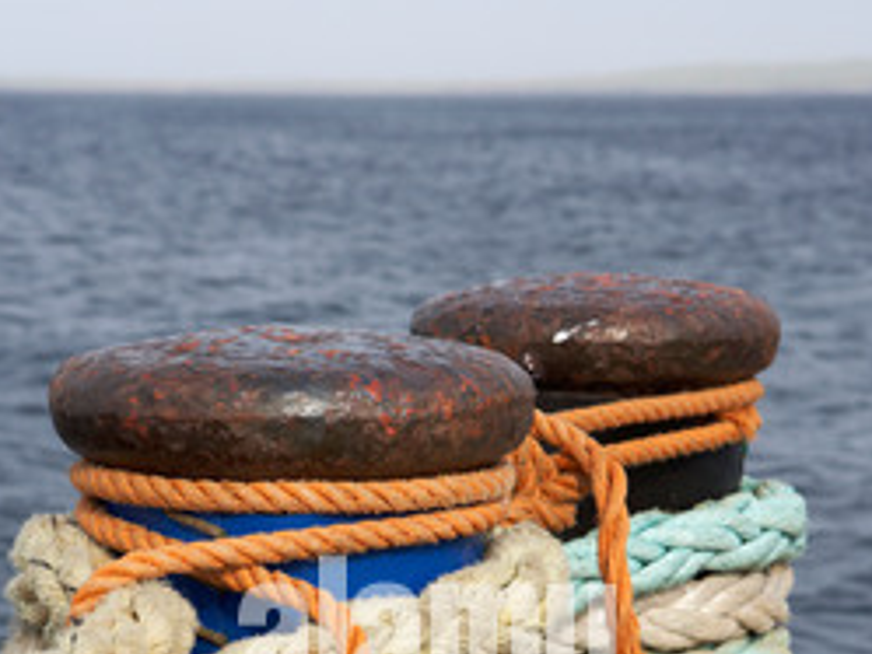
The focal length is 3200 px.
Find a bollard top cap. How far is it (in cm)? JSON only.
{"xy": [292, 403], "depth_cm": 219.5}
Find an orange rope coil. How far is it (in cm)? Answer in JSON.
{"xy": [421, 522], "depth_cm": 225.5}
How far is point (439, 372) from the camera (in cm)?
225.4
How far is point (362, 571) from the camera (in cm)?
226.0
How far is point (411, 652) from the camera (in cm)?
223.3
